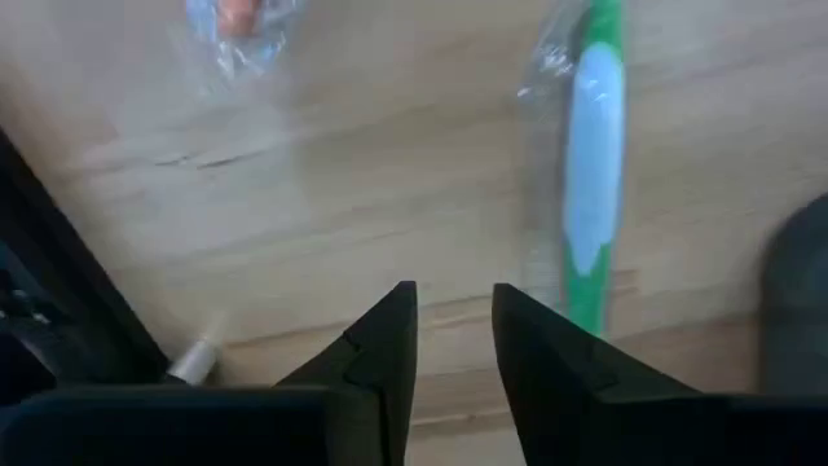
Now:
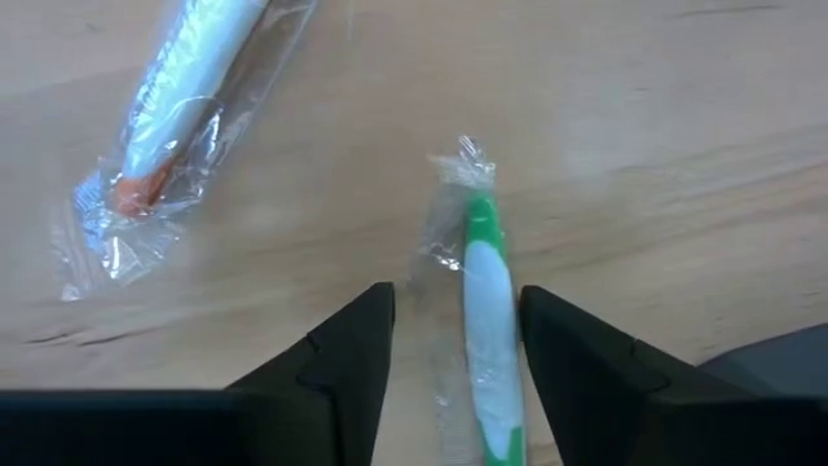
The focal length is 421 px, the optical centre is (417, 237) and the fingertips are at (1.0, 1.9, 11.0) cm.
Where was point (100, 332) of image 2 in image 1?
[214, 155]
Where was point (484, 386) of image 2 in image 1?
[579, 206]
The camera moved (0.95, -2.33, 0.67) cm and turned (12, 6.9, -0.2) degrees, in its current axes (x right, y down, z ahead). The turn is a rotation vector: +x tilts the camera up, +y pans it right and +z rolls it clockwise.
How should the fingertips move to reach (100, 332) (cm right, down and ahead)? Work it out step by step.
Match in image 1: (214, 155)
Lens distortion: small
Corrected for the turn = (214, 155) rotated by (-12, -6.9, 0.2) degrees = (152, 241)
Shift in y = 241 - 332 = -91 px
Pixels from centre = 241 - 237 = 4 px
Depth = (focal length · move down - pixels from centre · move ahead) / shift = (421 · (-2.33) - 4 · 0.67) / (-91) = (-980.93 - 2.68) / (-91) = -983.61 / (-91) = 10.8 cm
Right of the camera ≈ -8.3 cm
Down from the camera ≈ 2.5 cm
Offset = (right, down, depth) - fingertips = (-8.3, 2.5, 10.8) - (1.0, 1.9, 11.0) = (-9.3, 0.6, -0.2) cm
Between the fingers? no
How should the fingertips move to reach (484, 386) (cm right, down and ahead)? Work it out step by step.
Match in image 1: (579, 206)
Lens distortion: small
Corrected for the turn = (579, 206) rotated by (-12, -6.9, 0.2) degrees = (524, 295)
Shift in y = 295 - 386 = -91 px
Pixels from centre = 295 - 237 = 58 px
Depth = (focal length · move down - pixels from centre · move ahead) / shift = (421 · (-2.33) - 58 · 0.67) / (-91) = (-980.93 - 38.86) / (-91) = -1019.79 / (-91) = 11.2 cm
Right of the camera = (x - centre x) · depth / focal length = (484 - 417) · 11.2 / 421 = 1.8 cm
Down from the camera = (y - centre y) · depth / focal length = (386 - 237) · 11.2 / 421 = 4.0 cm
Offset = (right, down, depth) - fingertips = (1.8, 4.0, 11.2) - (1.0, 1.9, 11.0) = (0.8, 2.1, 0.2) cm
Between the fingers? no
